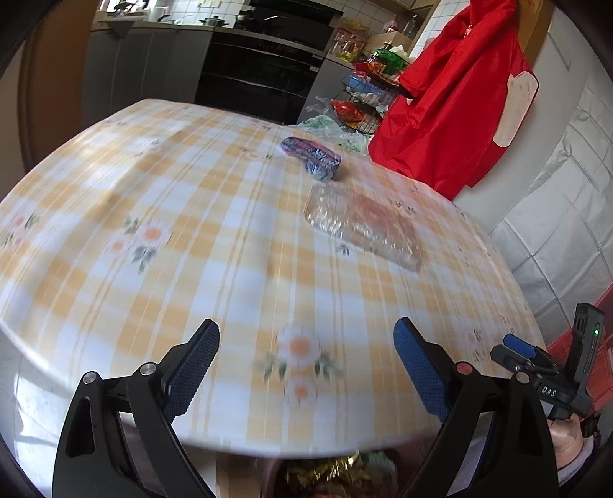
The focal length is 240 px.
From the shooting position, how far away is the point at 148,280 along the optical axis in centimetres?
16.5

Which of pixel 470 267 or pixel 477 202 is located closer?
pixel 470 267

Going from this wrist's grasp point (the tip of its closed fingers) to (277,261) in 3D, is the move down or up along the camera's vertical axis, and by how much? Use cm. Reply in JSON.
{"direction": "up", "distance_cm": 2.8}

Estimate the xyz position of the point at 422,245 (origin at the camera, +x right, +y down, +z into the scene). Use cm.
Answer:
(20.6, -1.6, 37.8)

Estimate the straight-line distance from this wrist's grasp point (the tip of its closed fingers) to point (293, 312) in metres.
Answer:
0.074

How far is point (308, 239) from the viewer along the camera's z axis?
0.272 metres

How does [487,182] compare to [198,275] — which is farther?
[487,182]

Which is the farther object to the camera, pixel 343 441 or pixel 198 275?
pixel 198 275

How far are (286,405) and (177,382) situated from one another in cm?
10.9

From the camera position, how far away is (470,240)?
0.528m

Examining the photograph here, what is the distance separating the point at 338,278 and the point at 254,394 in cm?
14.8

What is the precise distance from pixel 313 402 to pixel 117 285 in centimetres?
18.4

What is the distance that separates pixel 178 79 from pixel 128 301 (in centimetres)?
207.0

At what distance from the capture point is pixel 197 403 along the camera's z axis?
12.4 cm

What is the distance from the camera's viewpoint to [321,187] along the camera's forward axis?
1.060 ft

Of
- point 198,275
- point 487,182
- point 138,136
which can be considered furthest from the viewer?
point 487,182

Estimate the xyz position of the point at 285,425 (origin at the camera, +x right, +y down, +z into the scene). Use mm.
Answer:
(-14, 122, 135)

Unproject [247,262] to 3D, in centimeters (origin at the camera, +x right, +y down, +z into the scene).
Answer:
(-5.4, 0.8, 21.8)

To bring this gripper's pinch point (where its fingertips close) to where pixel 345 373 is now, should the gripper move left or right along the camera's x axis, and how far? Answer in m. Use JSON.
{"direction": "right", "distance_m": 0.034}

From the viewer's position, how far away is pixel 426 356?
0.248 ft

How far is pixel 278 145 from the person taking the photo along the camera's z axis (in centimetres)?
42.2

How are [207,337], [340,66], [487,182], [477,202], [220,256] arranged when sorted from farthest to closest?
[340,66], [477,202], [487,182], [220,256], [207,337]

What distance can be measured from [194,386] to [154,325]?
0.099m

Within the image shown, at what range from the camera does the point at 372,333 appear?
217 millimetres

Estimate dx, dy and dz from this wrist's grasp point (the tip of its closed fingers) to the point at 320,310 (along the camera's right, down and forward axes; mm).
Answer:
(15, 17, 83)

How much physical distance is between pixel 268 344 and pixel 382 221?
230 mm

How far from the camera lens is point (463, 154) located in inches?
20.22
